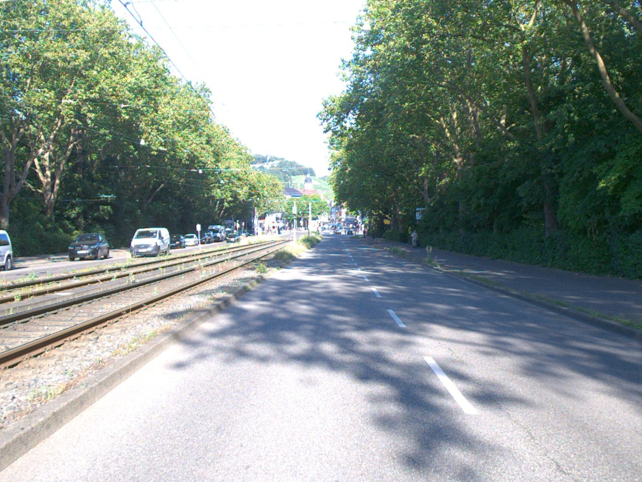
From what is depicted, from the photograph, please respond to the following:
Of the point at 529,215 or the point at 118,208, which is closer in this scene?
the point at 529,215

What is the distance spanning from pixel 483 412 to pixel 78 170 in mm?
63446

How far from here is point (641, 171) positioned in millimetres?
21725

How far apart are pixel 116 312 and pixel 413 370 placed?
7769 mm

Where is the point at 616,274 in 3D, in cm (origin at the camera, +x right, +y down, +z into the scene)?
(983, 108, 2382)

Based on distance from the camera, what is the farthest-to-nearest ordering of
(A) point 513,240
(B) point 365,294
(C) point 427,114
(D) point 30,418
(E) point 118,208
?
(E) point 118,208
(C) point 427,114
(A) point 513,240
(B) point 365,294
(D) point 30,418

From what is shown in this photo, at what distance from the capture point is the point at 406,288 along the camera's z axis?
2143 cm

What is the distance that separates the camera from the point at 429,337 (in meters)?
11.3

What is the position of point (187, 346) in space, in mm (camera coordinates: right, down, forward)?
(-1841, 1390, 10054)

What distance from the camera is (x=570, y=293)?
58.9 ft

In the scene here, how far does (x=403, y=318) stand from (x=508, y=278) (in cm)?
1204

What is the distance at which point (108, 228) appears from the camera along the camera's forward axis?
227 ft

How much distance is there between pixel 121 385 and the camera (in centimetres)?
730

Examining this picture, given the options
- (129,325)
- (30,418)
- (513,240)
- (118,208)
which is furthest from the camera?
(118,208)

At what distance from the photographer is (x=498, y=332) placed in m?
11.9

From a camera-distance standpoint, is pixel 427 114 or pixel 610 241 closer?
pixel 610 241

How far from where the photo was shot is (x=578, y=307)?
47.4ft

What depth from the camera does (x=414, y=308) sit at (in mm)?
15760

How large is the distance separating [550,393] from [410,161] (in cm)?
7156

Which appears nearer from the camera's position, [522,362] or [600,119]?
[522,362]

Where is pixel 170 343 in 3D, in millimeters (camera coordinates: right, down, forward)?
(-2009, 1299, 9695)

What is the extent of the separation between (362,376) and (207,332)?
416cm

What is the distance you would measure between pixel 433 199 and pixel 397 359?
67443 mm
